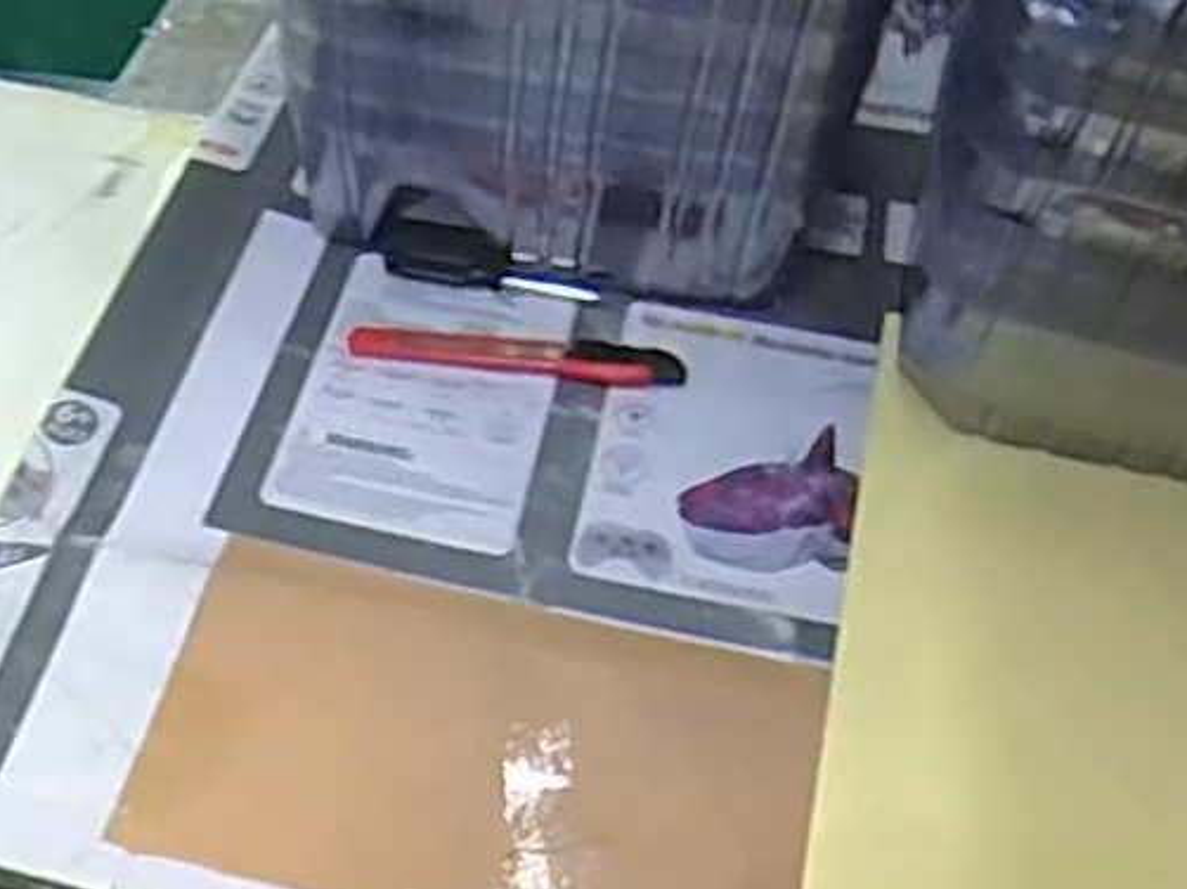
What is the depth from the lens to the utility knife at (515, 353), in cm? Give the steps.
Edge pixels: (346, 335), (686, 373)
Physical size across the view ≈ 12.8 cm
Apparent size = √((686 - 346)² + (373 - 335)²) = 342 px
Focal length ≈ 1390 px
Distance from the camera = focal length × physical size / apparent size = 1390 × 12.8 / 342 = 52.0 cm
